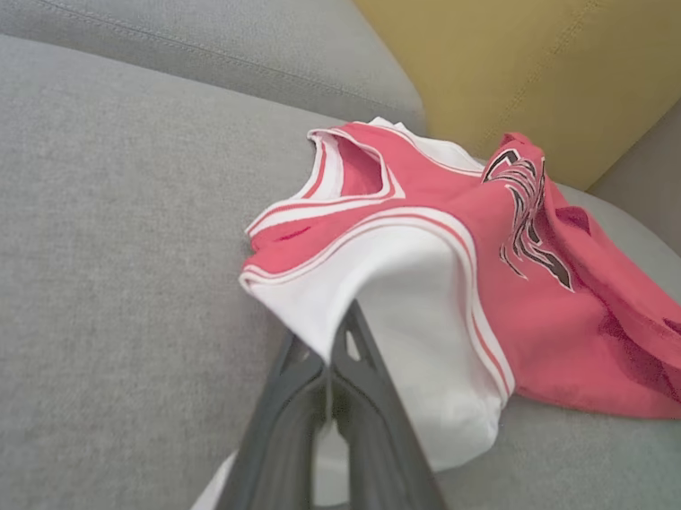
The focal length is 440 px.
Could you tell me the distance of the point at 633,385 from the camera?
0.265 metres

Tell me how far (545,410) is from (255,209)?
18.6 centimetres

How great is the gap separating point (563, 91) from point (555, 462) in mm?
530

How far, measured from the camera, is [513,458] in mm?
198

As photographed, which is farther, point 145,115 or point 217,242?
point 145,115

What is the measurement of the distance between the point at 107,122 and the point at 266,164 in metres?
0.091

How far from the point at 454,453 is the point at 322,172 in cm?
19.0

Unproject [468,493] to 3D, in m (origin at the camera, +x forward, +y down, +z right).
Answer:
(0.176, 0.098, 0.052)

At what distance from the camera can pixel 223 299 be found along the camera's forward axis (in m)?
0.185

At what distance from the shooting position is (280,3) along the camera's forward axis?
1.893 ft

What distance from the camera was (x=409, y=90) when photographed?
653 millimetres

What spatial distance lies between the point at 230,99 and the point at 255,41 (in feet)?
0.715

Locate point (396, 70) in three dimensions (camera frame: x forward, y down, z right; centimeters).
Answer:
(66.9, -27.9, 8.4)

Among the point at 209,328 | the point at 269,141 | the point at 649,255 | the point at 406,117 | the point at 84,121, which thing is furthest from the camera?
the point at 406,117

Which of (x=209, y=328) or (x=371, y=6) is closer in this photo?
(x=209, y=328)

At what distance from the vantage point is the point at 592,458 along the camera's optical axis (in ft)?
0.725

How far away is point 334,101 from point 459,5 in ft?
0.969

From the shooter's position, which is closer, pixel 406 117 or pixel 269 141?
pixel 269 141

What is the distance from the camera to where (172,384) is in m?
0.152

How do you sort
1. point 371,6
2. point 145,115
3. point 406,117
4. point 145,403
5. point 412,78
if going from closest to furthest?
point 145,403, point 145,115, point 406,117, point 412,78, point 371,6

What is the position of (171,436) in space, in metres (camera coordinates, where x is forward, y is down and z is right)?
(0.140, 0.060, -0.056)

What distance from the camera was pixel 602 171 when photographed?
74.6cm

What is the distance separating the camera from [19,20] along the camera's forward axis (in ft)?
1.295
